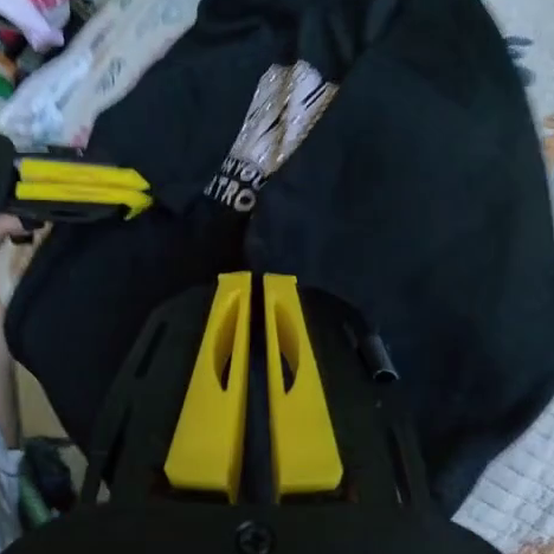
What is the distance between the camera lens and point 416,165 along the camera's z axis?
192 millimetres

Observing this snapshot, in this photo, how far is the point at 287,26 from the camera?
0.258 meters

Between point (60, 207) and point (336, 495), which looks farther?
point (60, 207)

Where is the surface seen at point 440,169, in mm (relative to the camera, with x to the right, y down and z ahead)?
(103, -67, 188)

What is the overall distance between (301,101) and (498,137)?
156 mm

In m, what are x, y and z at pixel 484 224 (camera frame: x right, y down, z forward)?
(0.126, -0.033, 0.179)

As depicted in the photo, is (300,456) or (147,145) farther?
(147,145)

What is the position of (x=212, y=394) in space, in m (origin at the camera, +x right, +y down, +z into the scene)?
(-0.015, 0.027, 0.074)

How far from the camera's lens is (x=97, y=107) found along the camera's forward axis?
40.7cm

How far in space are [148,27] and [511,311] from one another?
580mm

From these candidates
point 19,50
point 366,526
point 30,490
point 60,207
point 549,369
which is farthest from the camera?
point 19,50

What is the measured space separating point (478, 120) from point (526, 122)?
3.7cm

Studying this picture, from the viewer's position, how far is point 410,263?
189 mm

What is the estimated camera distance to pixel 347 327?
9.5cm

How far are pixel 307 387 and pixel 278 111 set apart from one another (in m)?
0.249

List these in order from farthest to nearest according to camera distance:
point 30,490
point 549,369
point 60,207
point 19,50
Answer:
point 19,50 > point 30,490 > point 60,207 > point 549,369

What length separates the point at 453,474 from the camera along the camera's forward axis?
15.2 cm

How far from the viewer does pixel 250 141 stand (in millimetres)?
269

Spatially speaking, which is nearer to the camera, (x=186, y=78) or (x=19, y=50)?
(x=186, y=78)

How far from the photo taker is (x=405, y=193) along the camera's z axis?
0.631 feet

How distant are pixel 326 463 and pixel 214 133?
281mm

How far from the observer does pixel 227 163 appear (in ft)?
0.892

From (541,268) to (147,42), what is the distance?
54.0 cm
